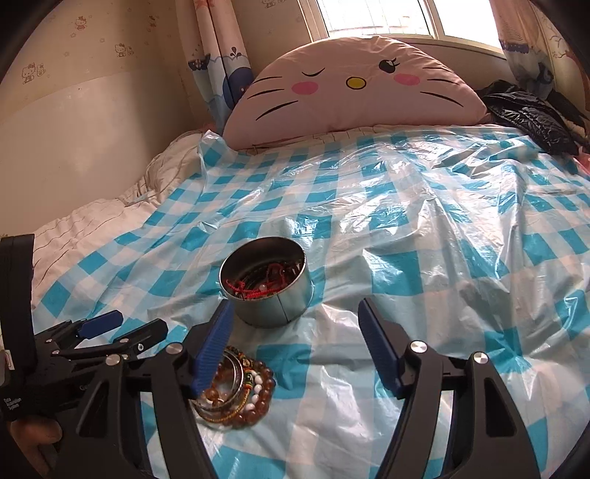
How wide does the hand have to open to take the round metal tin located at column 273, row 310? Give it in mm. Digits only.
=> 91
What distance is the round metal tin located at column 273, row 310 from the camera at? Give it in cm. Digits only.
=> 21.2
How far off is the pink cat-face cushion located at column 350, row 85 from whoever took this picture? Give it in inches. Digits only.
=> 25.6
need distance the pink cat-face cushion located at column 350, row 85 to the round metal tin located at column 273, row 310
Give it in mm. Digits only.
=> 811
